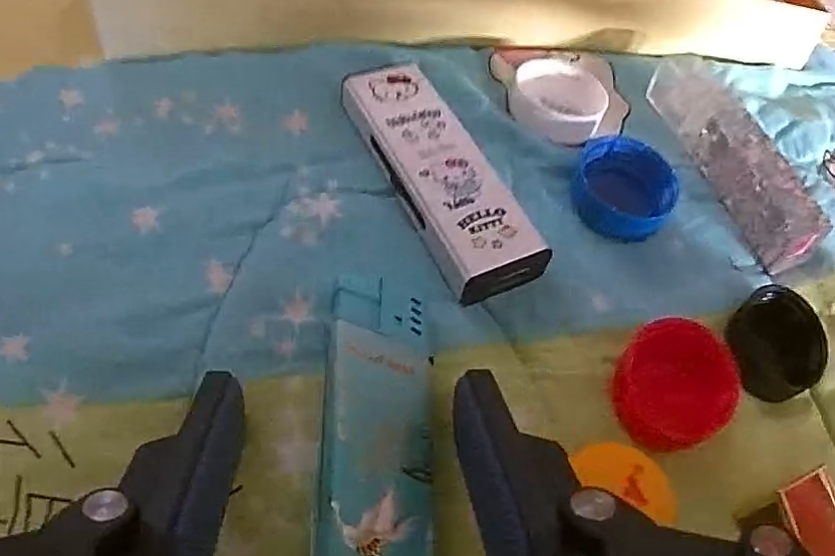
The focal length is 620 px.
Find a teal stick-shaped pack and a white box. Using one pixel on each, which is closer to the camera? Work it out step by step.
Teal stick-shaped pack: at (370, 507), depth ≈ 10.7 cm
White box: at (488, 248), depth ≈ 14.4 cm
Compare the depths: 10.7 < 14.4
Closer to the camera: teal stick-shaped pack
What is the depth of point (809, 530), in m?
0.090
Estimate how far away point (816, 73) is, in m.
0.224
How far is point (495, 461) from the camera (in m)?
0.090
